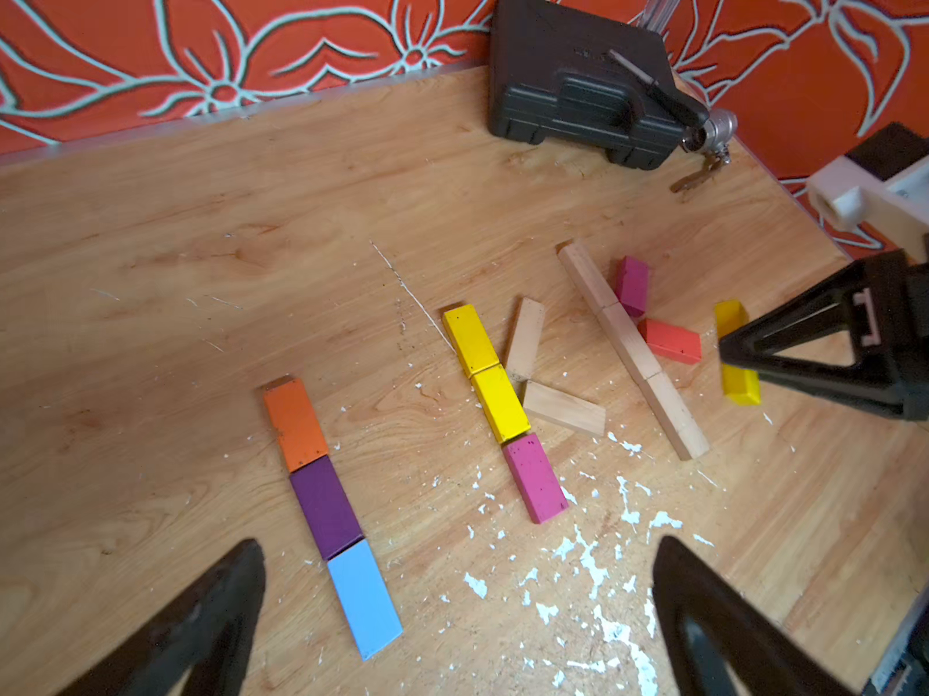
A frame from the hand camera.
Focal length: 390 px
Query: With a horizontal ruler's zero at the left edge of the photo, which has the smaller reading, the small yellow block at (496, 395) or the orange block at (303, 443)? Format: JSON
Result: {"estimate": "the orange block"}
Query: Imagine looking back at the camera from the far side of the scene. Would the small yellow block at (496, 395) be on your left or right compared to the purple block at (334, 525)? Format: JSON
Result: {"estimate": "left"}
